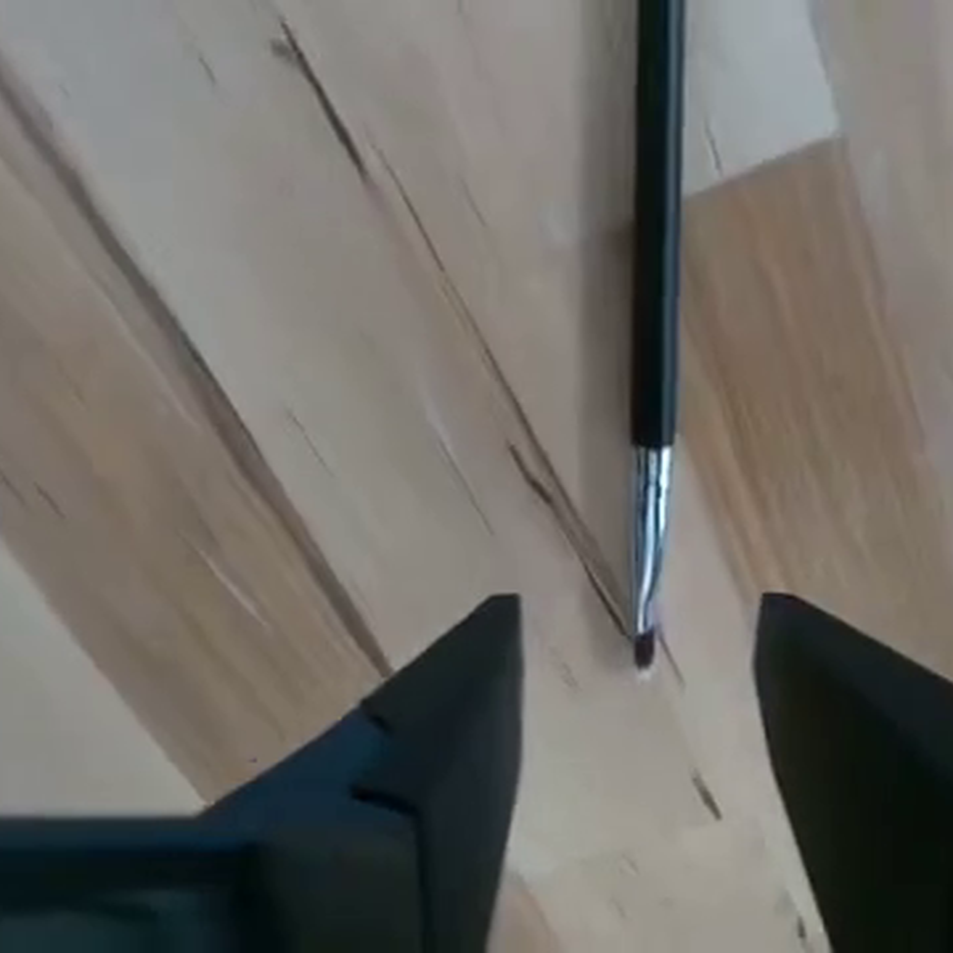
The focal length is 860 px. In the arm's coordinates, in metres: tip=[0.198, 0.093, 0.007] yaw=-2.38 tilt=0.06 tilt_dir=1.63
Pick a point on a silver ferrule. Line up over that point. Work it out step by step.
Silver ferrule: pixel (649, 459)
Going straight down, the gripper lands at: (647, 544)
Error right in the picture ≈ 0.000 m
Error up in the picture ≈ 0.013 m
Picture right, in the arm's axes = (cos(yaw), sin(yaw)) = (cos(-2.38), sin(-2.38)) = (-0.724, -0.690)
Picture up, in the arm's axes = (-sin(yaw), cos(yaw)) = (0.690, -0.724)
Move = error right × picture right + error up × picture up = 0.000 × (-0.724, -0.690) + 0.013 × (0.690, -0.724) = (0.009, -0.009) m
Goal = tip + move = (0.198, 0.093) + (0.009, -0.009) = (0.207, 0.084) m
Length of the move = √(0.009² + (-0.009)²) = 0.013 m
Lined up already (within 0.02 m)? 0.013 < 0.02, so yes
